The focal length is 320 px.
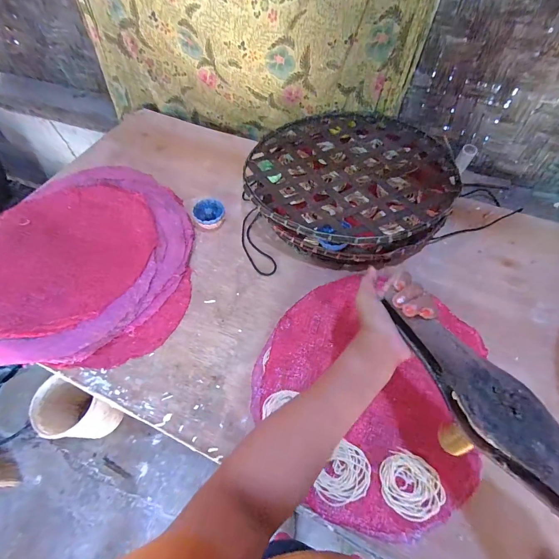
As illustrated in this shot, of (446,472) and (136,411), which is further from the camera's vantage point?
(136,411)

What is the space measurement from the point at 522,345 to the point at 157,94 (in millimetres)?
1016

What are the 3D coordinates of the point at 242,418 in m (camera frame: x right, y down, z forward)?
(-0.054, 0.200, 0.464)

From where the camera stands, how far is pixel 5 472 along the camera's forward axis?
128.1cm

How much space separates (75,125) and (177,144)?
0.607 m

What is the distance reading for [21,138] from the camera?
138.5cm

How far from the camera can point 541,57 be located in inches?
24.12

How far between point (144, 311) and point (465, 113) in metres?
0.814

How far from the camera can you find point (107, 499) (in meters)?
1.225

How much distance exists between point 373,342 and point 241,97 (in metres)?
0.727

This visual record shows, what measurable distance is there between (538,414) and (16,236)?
2.708 ft

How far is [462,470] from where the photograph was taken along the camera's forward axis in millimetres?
412

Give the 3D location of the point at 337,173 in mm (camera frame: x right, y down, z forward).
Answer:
(119, -215, 655)

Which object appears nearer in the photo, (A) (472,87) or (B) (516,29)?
(B) (516,29)

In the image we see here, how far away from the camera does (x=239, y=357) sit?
20.30 inches

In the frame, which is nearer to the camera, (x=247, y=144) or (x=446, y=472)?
(x=446, y=472)

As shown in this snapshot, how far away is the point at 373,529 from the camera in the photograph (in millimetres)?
382

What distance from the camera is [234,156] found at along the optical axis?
810mm

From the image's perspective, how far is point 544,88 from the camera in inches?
25.48

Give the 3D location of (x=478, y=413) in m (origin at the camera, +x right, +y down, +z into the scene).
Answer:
(0.181, 0.122, 0.294)

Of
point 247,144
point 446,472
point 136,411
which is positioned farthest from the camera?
point 247,144

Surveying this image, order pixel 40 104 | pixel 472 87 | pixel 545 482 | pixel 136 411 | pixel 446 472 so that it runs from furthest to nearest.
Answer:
1. pixel 40 104
2. pixel 472 87
3. pixel 136 411
4. pixel 446 472
5. pixel 545 482

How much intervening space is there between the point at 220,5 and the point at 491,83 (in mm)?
585
